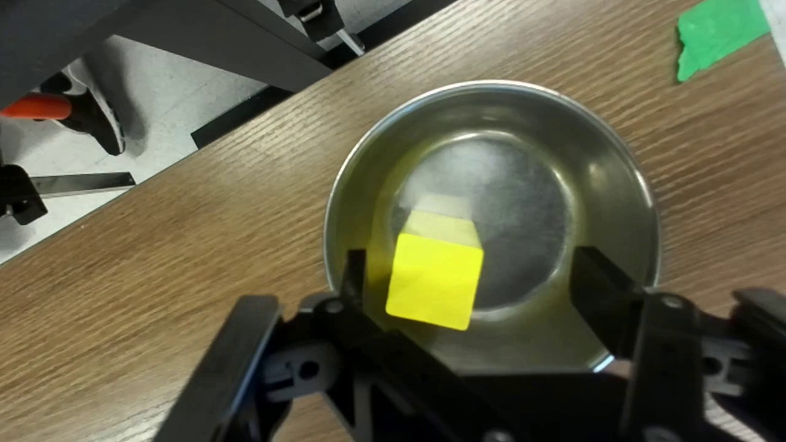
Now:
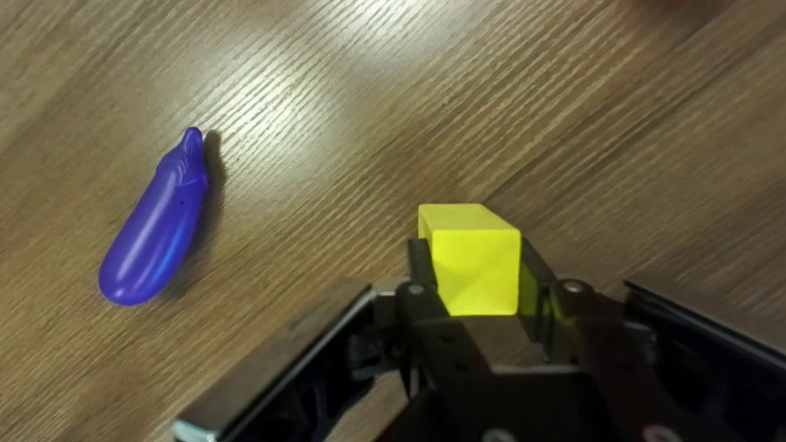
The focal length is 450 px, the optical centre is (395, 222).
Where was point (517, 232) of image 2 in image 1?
moved
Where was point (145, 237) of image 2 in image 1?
out of view
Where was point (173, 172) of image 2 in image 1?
out of view
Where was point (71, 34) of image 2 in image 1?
[94, 397]
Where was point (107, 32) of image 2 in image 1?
[124, 406]
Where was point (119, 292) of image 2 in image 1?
out of view
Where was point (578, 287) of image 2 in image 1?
on the gripper
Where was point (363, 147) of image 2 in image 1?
out of view
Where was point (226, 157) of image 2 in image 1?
out of view
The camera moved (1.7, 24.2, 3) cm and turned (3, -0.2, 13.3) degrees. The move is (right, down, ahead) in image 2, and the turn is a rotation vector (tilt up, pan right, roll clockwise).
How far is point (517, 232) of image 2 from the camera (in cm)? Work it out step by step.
In image 1: it moved, so can't triangulate
Estimated depth ≈ 15.3 cm
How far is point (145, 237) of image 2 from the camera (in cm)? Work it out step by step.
In image 1: out of view, so can't triangulate
Estimated depth ≈ 20.5 cm
